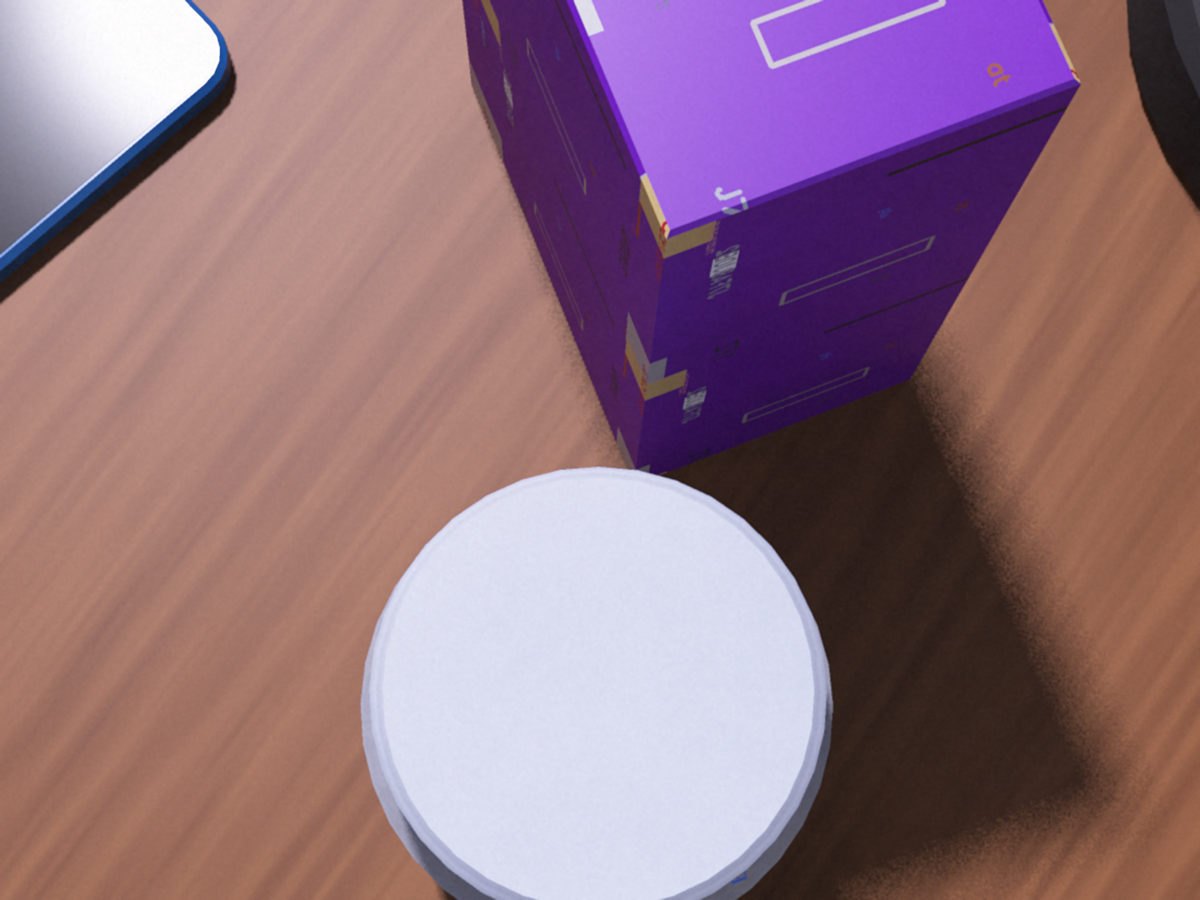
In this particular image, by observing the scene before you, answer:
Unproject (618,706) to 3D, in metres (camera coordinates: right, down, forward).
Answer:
(0.003, 0.036, 0.329)

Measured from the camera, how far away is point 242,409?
0.47m

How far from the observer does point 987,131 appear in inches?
12.55

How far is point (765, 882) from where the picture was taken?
1.478ft

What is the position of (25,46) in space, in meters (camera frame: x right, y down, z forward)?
(-0.118, -0.083, 0.477)

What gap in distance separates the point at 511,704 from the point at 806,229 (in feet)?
0.26

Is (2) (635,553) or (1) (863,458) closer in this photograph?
(2) (635,553)

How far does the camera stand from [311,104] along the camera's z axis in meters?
0.48

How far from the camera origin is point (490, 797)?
1.068 feet

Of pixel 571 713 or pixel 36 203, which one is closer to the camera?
pixel 571 713

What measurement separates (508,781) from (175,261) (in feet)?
0.62

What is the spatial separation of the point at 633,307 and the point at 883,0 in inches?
2.83

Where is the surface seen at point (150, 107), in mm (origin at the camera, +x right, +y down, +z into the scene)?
(-92, -70, 475)

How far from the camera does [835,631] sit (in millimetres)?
461

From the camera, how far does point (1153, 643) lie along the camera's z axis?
462 millimetres

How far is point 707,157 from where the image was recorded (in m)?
0.31

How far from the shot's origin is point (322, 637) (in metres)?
0.46

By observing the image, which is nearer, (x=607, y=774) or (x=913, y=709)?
(x=607, y=774)

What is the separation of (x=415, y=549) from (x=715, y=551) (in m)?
0.14

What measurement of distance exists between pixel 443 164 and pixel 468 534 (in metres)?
0.17

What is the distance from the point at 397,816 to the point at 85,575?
142 mm
